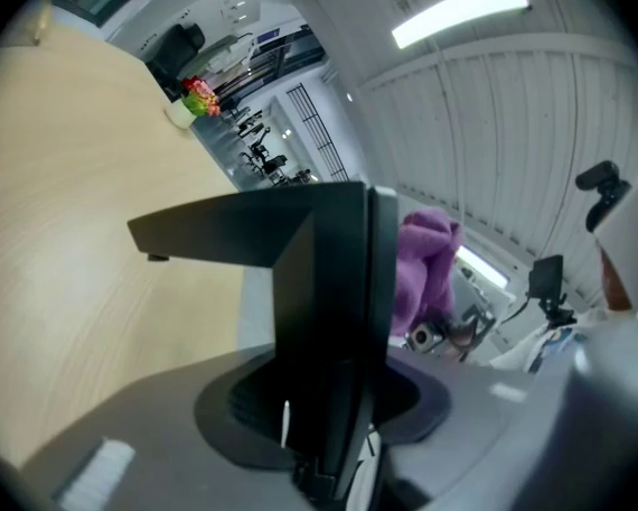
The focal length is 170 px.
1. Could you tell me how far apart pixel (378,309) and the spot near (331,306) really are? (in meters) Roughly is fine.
0.02 m.
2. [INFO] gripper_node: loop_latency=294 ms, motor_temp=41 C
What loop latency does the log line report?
The log line reports a loop latency of 294 ms.
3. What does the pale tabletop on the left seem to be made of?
It seems to be made of light wood or a wood-look laminate.
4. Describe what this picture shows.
A tilted wide-angle view of an indoor workspace, with a black angular object in the middle, a pale tabletop on the left, flowers in a white pot, a purple cloth and a white ceiling with bright lights.
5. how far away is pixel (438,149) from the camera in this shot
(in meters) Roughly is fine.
1.68 m.
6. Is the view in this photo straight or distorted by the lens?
Distorted, like a fisheye view
